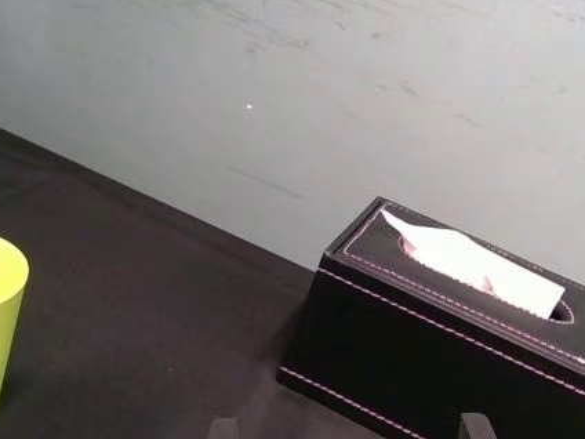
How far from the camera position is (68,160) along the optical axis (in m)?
0.520

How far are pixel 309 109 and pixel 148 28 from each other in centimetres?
25.1

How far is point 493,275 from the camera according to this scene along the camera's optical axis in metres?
0.318

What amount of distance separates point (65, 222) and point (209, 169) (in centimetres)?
36.7

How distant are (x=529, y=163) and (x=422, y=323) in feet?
1.347

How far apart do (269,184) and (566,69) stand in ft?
1.259

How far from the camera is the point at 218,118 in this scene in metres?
0.752

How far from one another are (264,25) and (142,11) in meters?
0.178

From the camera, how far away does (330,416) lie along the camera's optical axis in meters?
0.318

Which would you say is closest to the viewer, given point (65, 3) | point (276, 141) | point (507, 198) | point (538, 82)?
point (538, 82)

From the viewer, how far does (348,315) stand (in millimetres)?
299

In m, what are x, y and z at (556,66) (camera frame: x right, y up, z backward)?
(0.284, 0.164, -0.582)

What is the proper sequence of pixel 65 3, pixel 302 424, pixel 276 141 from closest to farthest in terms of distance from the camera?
1. pixel 302 424
2. pixel 276 141
3. pixel 65 3

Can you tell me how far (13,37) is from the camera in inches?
33.20

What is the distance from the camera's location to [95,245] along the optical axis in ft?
1.345

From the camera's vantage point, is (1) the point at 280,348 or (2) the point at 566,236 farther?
(2) the point at 566,236

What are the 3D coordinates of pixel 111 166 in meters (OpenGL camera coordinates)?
(-0.275, 0.080, -0.844)

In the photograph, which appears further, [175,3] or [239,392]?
[175,3]

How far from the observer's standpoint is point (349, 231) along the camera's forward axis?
1.075 feet

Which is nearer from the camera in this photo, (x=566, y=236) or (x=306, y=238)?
(x=566, y=236)

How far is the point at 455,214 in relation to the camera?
0.666 meters

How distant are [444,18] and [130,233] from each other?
0.418 m

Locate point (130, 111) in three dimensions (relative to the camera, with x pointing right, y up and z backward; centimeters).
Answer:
(-23.2, 15.5, -80.3)
